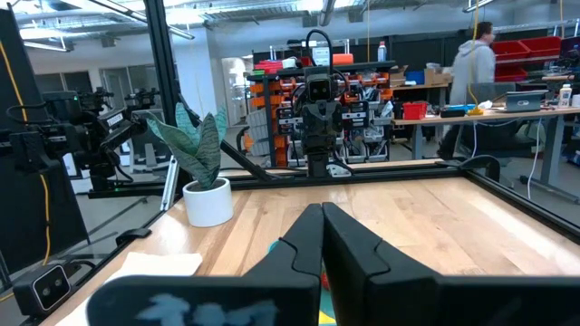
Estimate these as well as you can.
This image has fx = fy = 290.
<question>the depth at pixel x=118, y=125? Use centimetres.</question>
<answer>About 82.0 centimetres</answer>
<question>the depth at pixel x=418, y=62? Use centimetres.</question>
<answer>About 431.1 centimetres</answer>
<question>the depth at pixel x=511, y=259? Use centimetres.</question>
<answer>About 39.8 centimetres</answer>
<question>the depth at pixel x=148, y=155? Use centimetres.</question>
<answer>About 317.8 centimetres</answer>
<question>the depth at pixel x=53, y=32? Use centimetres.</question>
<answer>About 462.3 centimetres</answer>
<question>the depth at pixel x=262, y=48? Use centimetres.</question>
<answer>About 497.6 centimetres</answer>
